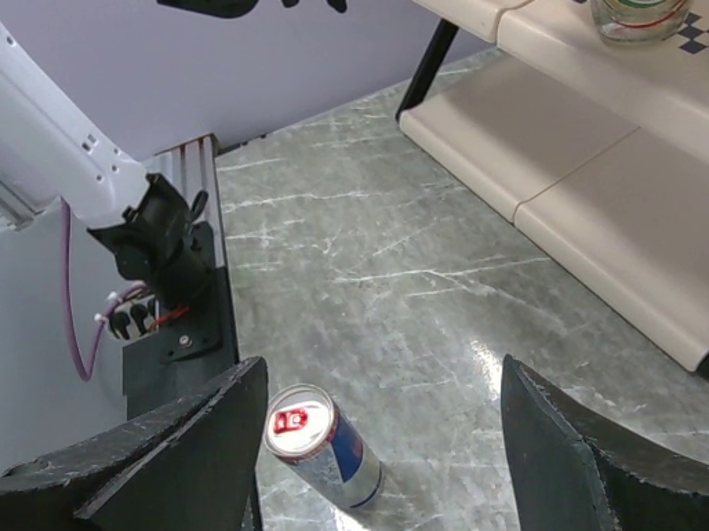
how far ahead of the gripper tips is the bottle at (640, 10) along its axis
Tell me briefly. -> 10.5 inches forward.
Estimate the straight-line distance from the gripper tips to the slim can at (309, 433). Answer in a sentence. -> It's 8.6 inches.
Determine whether the bottle at (640, 10) is positioned to the right of the gripper in the frame. -> Yes.
